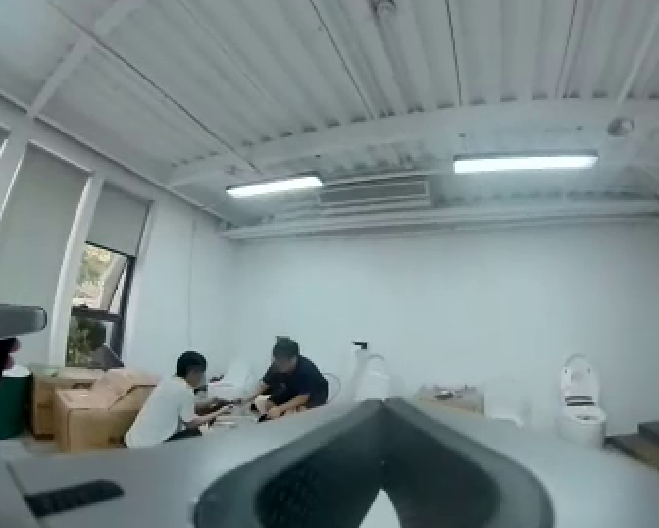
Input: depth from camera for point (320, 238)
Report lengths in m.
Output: 4.076 m
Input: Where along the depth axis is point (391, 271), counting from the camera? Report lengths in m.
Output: 3.520 m
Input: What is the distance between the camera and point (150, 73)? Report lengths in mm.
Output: 1936 mm
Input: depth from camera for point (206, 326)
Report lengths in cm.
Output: 405.3 cm
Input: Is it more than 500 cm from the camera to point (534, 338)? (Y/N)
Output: N
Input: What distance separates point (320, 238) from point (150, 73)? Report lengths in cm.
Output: 272.9 cm
